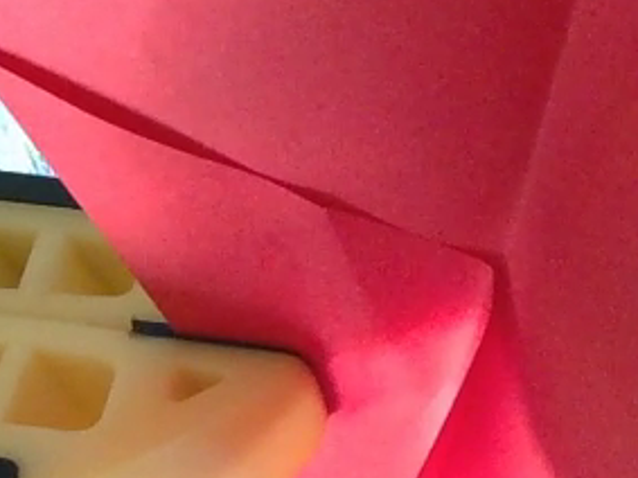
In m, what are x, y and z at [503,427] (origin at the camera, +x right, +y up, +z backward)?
(0.020, -0.020, -0.094)

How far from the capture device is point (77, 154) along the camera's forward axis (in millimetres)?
84

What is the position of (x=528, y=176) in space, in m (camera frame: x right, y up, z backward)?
(0.019, 0.006, -0.079)

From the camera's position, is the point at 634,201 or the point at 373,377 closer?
the point at 634,201

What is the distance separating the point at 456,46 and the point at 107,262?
0.063m

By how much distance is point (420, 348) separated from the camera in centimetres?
9.8

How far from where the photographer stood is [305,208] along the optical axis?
0.085 m

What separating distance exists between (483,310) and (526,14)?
3.3 cm

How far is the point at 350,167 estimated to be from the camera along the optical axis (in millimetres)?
81

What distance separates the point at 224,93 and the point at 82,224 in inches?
1.91

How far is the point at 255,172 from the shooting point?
83 mm

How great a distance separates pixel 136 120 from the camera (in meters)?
0.080

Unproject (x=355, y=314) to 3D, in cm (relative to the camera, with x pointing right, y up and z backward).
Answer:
(0.4, -0.8, -9.7)

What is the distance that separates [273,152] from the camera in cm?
8.1

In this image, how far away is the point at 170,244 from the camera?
0.093 meters

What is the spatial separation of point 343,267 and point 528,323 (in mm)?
20

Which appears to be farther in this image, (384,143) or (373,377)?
(373,377)

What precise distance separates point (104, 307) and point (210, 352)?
0.57 inches

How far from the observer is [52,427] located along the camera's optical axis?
4.07 inches

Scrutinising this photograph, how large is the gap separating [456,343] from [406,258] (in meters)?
0.014
